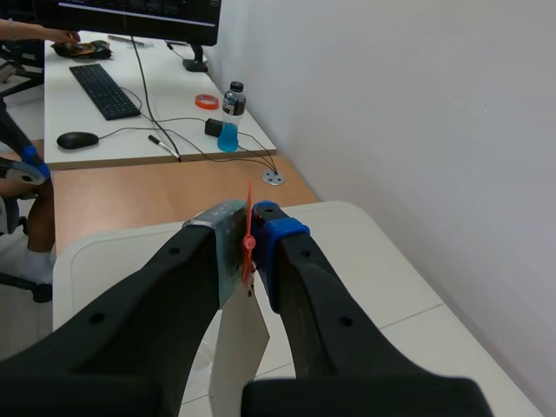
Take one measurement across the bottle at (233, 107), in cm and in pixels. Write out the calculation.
True span ≈ 22.9 cm
Opposite edges: (227, 151), (237, 82)
Apparent span = sqrt((237 - 227)^2 + (151 - 82)^2) = 70 px
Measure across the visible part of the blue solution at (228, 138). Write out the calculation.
True span ≈ 9.4 cm
Opposite edges: (228, 122), (228, 151)
Apparent span = 151 - 122 = 29 px
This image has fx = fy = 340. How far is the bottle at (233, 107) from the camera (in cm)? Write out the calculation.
Distance = focal length * true span / apparent span = 340 * 22.9 / 70 = 111.2 cm
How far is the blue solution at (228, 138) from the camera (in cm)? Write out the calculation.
Distance = focal length * true span / apparent span = 340 * 9.4 / 29 = 110.2 cm
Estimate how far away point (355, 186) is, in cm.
91.4
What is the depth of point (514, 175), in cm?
56.7
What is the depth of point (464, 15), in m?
0.600
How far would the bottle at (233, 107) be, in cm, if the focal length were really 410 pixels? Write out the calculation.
Distance = focal length * true span / apparent span = 410 * 22.9 / 70 = 134.1 cm
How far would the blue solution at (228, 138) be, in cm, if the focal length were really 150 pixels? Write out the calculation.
Distance = focal length * true span / apparent span = 150 * 9.4 / 29 = 48.6 cm
